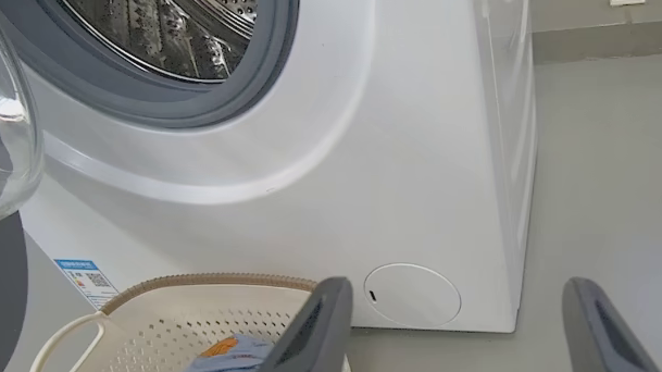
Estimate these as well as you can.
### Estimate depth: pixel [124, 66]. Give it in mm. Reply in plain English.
Approximately 554 mm.

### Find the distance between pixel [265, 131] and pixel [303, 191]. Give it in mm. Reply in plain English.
approx 63 mm

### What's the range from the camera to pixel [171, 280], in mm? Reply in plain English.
I'd say 616 mm.

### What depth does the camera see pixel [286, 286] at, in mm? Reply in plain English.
Estimated at 560 mm.

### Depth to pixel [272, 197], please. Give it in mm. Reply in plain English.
Looks like 523 mm.

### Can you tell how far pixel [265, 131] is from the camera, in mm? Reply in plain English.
Close to 500 mm.

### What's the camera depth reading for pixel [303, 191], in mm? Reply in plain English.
Around 505 mm.

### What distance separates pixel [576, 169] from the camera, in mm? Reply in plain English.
Roughly 741 mm.

